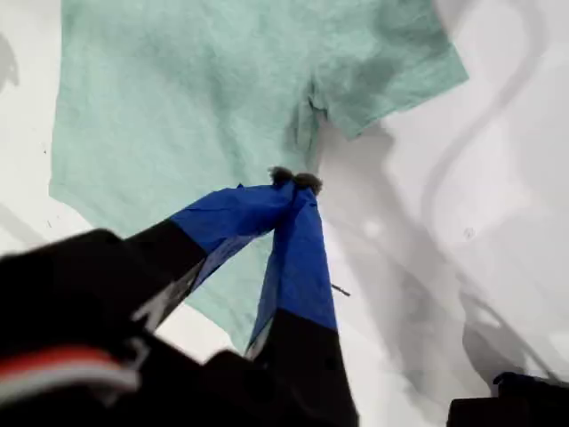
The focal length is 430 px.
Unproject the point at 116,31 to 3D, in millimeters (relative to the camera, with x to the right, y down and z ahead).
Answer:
(-132, -146, 352)

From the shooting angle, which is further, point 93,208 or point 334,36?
point 93,208

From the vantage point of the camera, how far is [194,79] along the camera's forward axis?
1.085 ft

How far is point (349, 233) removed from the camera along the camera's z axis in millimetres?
305

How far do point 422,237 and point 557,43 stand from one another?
0.129 metres

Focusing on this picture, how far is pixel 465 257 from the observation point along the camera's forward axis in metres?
0.275

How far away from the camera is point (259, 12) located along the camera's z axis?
0.297m

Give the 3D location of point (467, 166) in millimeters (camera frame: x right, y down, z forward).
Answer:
(111, -28, 262)

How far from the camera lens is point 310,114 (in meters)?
0.298

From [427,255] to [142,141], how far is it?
9.70 inches

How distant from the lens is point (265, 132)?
12.45 inches

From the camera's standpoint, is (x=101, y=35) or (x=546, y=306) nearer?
(x=546, y=306)

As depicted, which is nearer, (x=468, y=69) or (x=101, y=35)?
(x=468, y=69)

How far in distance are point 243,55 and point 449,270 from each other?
20.2 centimetres

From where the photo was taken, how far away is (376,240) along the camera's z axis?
0.298 m

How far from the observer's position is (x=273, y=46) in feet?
0.978

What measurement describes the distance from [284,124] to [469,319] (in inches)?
7.08

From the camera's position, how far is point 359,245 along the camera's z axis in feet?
0.998

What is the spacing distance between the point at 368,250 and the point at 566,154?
12.7cm

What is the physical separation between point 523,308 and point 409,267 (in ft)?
0.228

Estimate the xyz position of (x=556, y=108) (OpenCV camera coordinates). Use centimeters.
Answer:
(14.7, -5.6, 23.6)
